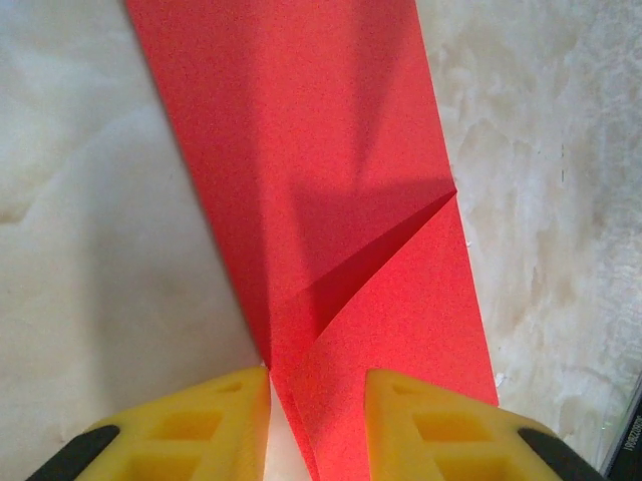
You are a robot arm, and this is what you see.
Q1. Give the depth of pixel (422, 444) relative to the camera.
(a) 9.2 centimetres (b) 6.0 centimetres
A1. (b)

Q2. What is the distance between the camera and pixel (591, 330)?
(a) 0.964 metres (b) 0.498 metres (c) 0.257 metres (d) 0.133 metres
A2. (c)

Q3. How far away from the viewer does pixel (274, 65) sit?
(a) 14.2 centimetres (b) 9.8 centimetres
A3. (b)

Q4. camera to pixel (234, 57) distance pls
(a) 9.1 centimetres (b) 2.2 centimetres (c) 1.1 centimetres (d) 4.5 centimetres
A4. (a)

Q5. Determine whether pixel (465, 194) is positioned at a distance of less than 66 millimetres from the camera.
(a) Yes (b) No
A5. (b)

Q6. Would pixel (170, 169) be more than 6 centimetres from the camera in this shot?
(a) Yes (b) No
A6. (a)

